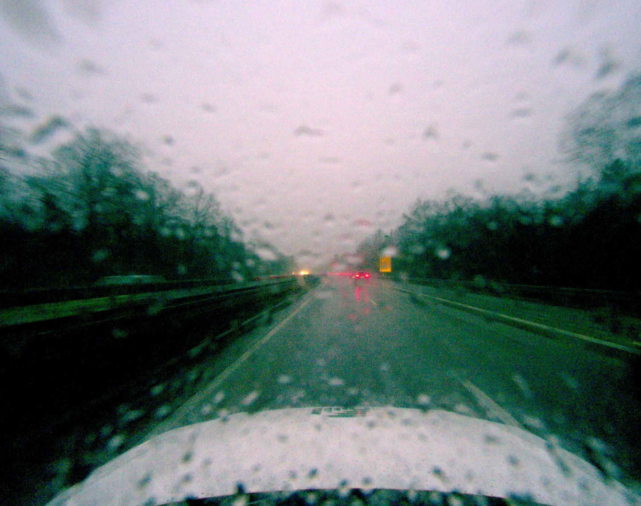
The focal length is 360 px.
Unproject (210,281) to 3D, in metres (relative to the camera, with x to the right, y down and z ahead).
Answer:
(-3.26, 0.85, 10.72)

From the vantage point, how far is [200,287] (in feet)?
34.2

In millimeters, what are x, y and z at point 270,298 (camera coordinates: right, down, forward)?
(-2652, 2388, 19020)

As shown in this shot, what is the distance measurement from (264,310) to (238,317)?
232 cm

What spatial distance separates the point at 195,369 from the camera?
19.3ft

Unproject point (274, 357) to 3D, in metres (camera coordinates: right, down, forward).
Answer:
(-0.83, 1.88, 6.48)

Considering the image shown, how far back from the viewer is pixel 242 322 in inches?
410

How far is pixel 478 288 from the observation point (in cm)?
2536

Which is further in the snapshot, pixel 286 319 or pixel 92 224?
pixel 92 224

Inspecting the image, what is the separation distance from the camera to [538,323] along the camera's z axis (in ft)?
32.0

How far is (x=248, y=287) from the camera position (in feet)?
51.6

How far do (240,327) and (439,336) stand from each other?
5.24m

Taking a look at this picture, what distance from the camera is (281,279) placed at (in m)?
25.0

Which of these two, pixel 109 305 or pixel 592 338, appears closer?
pixel 109 305

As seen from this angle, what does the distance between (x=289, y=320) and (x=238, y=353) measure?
15.4 ft

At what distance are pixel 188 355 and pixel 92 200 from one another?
49.0m

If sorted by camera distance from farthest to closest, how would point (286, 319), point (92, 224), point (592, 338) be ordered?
1. point (92, 224)
2. point (286, 319)
3. point (592, 338)

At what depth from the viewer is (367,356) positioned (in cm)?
644

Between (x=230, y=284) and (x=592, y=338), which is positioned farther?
(x=230, y=284)

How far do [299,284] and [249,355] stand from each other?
99.3ft

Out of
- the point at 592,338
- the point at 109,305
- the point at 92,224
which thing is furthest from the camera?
the point at 92,224

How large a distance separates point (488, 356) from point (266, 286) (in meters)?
14.8

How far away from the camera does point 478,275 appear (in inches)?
994
